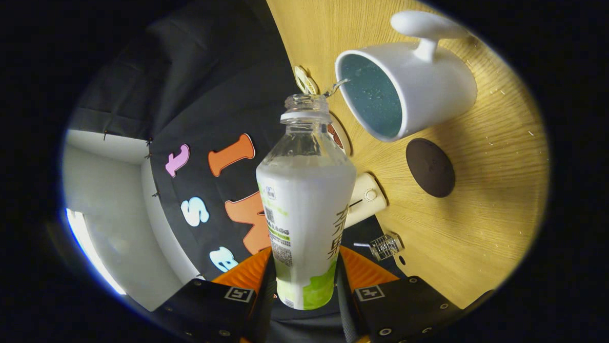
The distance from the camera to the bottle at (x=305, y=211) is 3.2 inches.
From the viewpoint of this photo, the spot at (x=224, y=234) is 30.8 inches away.
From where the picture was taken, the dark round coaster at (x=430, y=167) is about 8.0 inches away.
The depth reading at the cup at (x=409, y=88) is 3.0 inches.
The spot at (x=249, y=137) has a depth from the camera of 32.0 inches.
